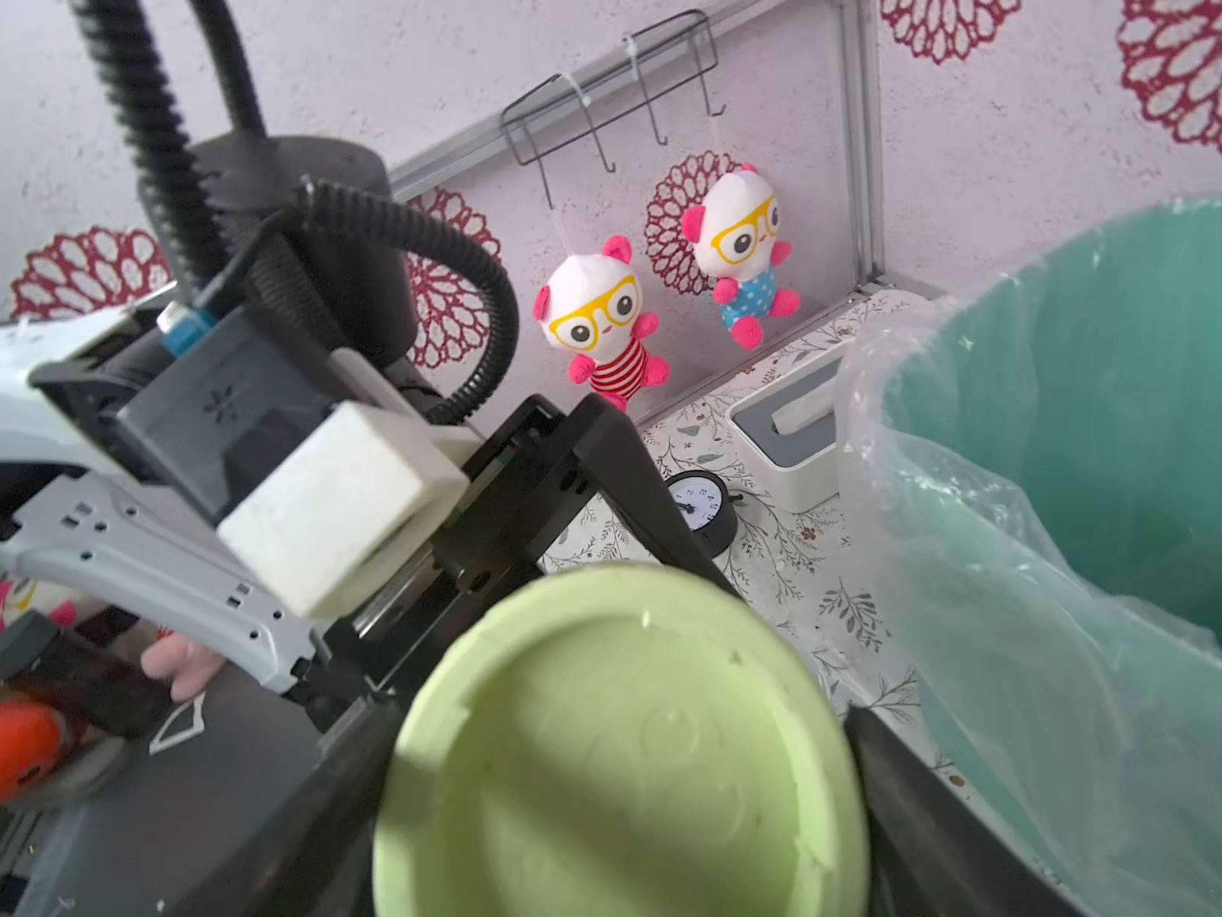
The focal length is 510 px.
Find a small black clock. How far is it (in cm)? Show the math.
Location: (703, 498)
Opposite edges: (687, 471), (733, 540)
Size in the image = sqrt((733 - 687)^2 + (540 - 471)^2) = 83 px
Actual size ≈ 8.5 cm
Depth = focal length * actual size / size in the image = 510 * 8.5 / 83 = 52.2 cm
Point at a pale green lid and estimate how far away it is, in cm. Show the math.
Location: (622, 769)
Opposite edges: (399, 740), (844, 740)
Size in the image = 844 - 399 = 445 px
Actual size ≈ 6.4 cm
Depth = focal length * actual size / size in the image = 510 * 6.4 / 445 = 7.3 cm
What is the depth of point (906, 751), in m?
0.081
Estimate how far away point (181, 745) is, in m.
0.606
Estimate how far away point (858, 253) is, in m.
0.784
